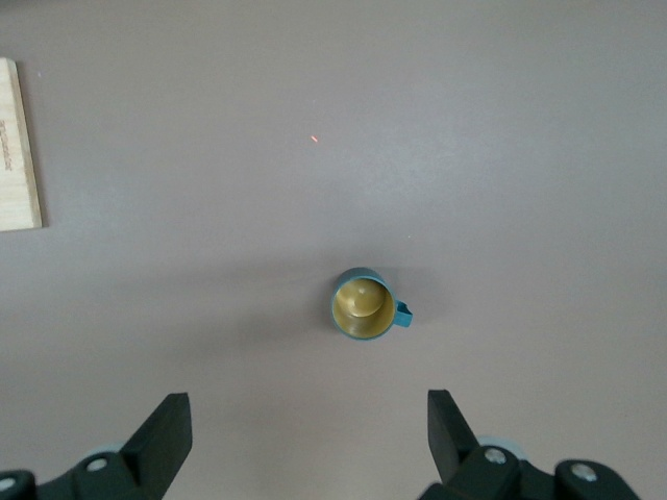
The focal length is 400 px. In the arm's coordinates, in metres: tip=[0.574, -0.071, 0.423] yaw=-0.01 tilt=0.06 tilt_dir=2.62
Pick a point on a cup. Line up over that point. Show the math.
Cup: at (367, 307)
Going straight down, the gripper lands at: (341, 267)
Error right in the image ≈ 0.037 m
Error up in the image ≈ -0.058 m
Image right, in the arm's axes = (cos(yaw), sin(yaw)) = (cos(-0.01), sin(-0.01)) = (1.000, -0.010)
Image up, in the arm's axes = (-sin(yaw), cos(yaw)) = (0.010, 1.000)
Move = error right × image right + error up × image up = 0.037 × (1.000, -0.010) + (-0.058) × (0.010, 1.000) = (0.036, -0.058) m
Goal = tip + move = (0.574, -0.071) + (0.036, -0.058) = (0.610, -0.129) m
Length of the move = √(0.036² + (-0.058)²) = 0.068 m
Already lined up (within 0.02 m)? 0.068 ≥ 0.02, so no
